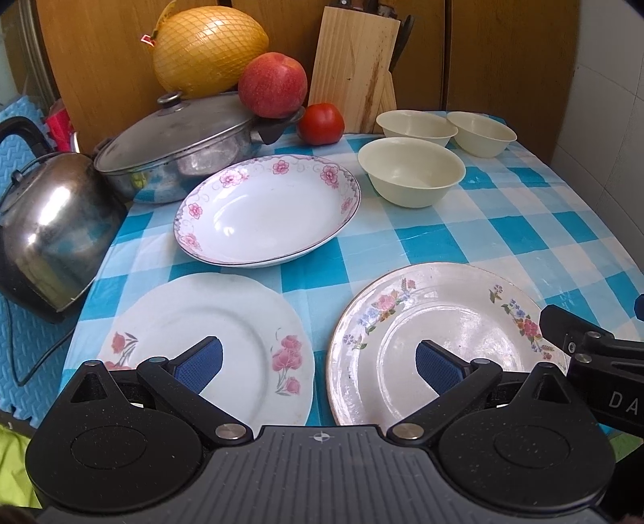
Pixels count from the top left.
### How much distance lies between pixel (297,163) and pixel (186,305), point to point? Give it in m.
Pixel (297,163) and pixel (186,305) sit about 0.209 meters from each other.

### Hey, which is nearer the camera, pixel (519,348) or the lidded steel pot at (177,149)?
Of pixel (519,348) and the lidded steel pot at (177,149), the shallower in depth is pixel (519,348).

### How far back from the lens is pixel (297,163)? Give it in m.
Looking through the camera, pixel (297,163) is about 0.341 meters away.

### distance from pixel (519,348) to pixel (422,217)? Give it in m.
Taking depth into account, pixel (519,348) and pixel (422,217) are 0.170 meters apart.

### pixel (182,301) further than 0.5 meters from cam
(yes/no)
No.

